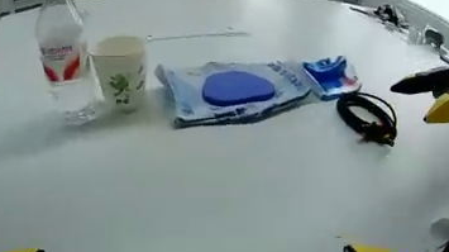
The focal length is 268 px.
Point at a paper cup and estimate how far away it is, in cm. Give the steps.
Position in the image: (119, 72)
Edges: (95, 73), (145, 73)
Size in pixels = 145 - 95 = 50 px
Actual size ≈ 5.9 cm
Distance = focal length × actual size / size in pixels = 268 × 5.9 / 50 = 31.6 cm
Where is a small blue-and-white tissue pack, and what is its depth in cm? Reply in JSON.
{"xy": [330, 74], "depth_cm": 41.6}
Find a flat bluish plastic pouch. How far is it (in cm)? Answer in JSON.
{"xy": [230, 90], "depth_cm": 35.6}
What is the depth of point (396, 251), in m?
0.184
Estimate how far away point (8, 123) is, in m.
0.303
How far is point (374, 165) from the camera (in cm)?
27.6
